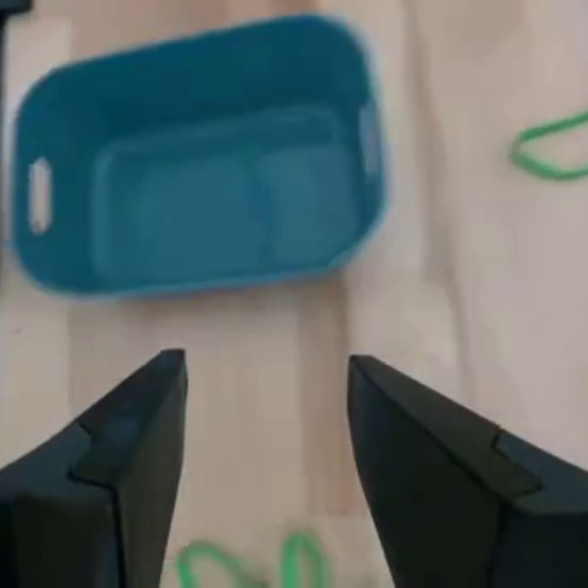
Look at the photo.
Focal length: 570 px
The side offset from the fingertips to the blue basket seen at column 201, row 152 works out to 19mm to the left.
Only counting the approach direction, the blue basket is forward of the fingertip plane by 195mm.
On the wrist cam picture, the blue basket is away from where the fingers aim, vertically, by 14mm up.
